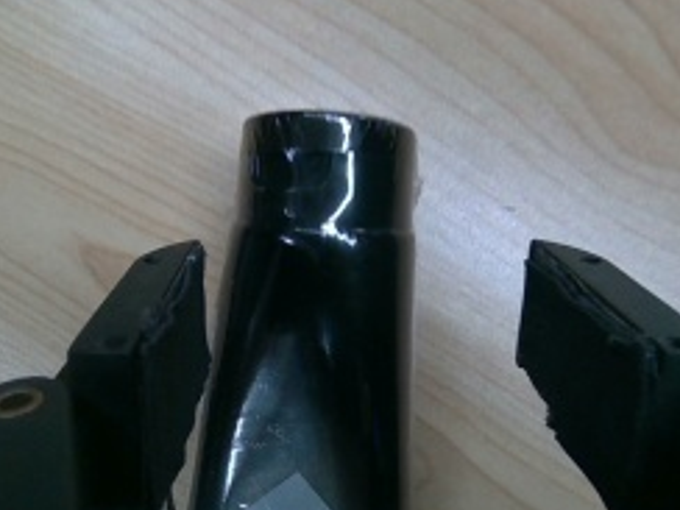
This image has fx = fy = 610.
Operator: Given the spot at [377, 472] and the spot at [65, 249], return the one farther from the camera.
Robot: spot at [65, 249]
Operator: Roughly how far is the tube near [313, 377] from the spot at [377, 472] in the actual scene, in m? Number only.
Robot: 0.022
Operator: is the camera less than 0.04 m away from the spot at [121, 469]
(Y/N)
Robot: N.
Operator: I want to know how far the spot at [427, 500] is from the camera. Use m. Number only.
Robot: 0.146
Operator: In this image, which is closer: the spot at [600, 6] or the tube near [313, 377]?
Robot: tube near [313, 377]
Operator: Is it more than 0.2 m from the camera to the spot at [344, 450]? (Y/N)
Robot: N.
